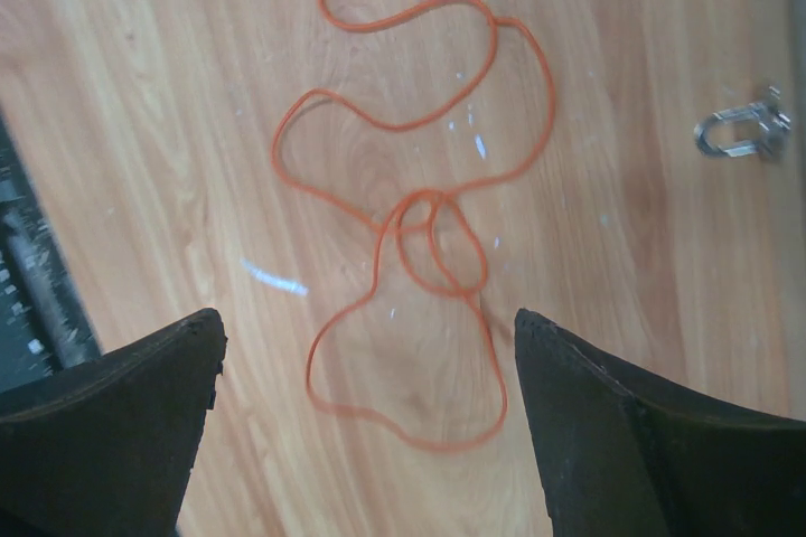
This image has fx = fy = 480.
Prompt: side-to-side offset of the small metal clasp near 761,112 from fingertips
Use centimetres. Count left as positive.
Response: -13.1

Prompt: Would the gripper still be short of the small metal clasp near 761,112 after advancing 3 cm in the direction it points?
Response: yes

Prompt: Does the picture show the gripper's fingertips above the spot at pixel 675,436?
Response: yes

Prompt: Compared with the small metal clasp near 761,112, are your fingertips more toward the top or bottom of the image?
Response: bottom

